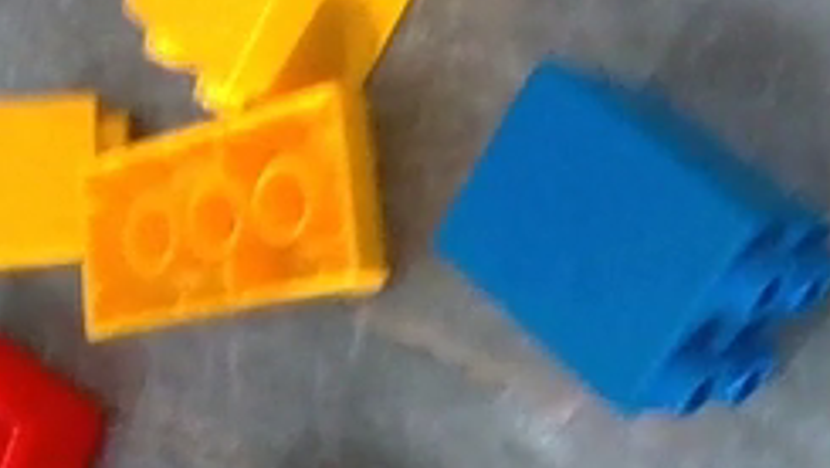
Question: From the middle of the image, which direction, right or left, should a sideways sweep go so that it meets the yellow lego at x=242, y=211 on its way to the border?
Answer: Left

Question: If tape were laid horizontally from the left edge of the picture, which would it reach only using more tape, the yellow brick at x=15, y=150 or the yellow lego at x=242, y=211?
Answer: The yellow lego

